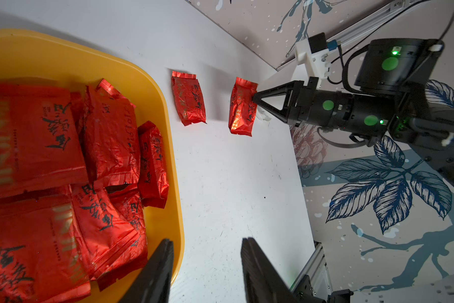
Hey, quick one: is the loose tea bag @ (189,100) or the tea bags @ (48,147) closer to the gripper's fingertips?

The tea bags

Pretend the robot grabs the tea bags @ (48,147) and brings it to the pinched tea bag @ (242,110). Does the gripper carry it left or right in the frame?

Right

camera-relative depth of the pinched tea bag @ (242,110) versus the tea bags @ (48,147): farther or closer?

Farther

